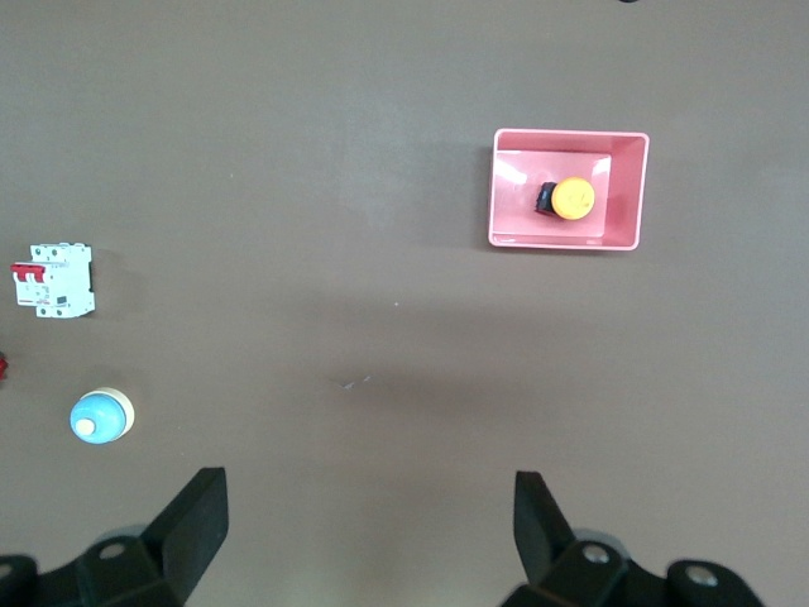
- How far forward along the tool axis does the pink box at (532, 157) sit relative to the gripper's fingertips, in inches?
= 14.9
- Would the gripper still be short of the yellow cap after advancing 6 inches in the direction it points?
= yep
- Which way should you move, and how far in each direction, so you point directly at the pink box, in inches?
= right 5.8; up 6.9
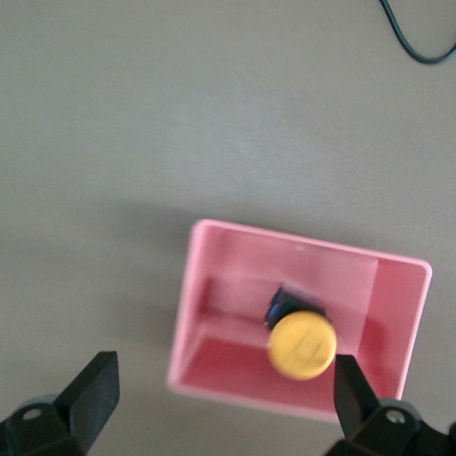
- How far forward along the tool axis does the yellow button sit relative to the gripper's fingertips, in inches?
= 1.8
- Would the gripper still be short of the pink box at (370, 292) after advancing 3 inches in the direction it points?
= yep
